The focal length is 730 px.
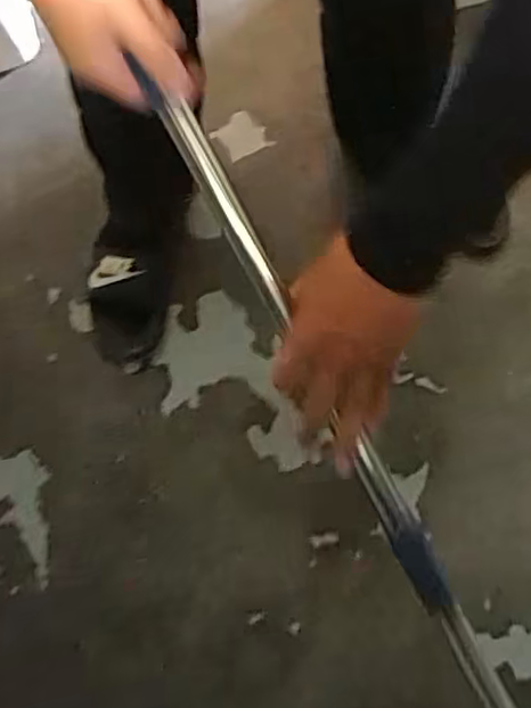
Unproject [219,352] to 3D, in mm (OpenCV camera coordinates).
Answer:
(-61, -10, 1044)

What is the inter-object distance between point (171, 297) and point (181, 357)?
8.5 cm

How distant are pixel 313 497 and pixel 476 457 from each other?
21.1 cm

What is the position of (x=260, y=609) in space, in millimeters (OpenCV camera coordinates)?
(-1, 285, 955)

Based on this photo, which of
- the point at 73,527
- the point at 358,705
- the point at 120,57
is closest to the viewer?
the point at 120,57

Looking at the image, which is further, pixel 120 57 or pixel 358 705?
pixel 358 705

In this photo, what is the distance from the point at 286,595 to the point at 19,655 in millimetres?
311

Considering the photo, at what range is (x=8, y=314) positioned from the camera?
1.13 meters

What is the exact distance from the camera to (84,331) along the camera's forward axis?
42.62 inches

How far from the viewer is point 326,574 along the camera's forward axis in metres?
0.95

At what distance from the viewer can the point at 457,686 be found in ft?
2.91

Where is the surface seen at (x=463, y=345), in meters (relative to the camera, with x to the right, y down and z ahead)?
(0.274, -0.016, 1.016)

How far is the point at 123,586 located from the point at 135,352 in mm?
279

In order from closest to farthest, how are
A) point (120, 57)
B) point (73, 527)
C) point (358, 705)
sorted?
1. point (120, 57)
2. point (358, 705)
3. point (73, 527)

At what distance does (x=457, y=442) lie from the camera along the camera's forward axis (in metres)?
0.97

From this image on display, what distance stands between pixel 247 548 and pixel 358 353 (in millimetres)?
536

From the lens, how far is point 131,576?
0.99 m

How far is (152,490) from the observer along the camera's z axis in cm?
101.1

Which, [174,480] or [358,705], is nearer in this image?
[358,705]

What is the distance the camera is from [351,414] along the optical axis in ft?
1.75

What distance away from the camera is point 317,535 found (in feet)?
3.15

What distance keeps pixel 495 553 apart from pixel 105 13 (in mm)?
764
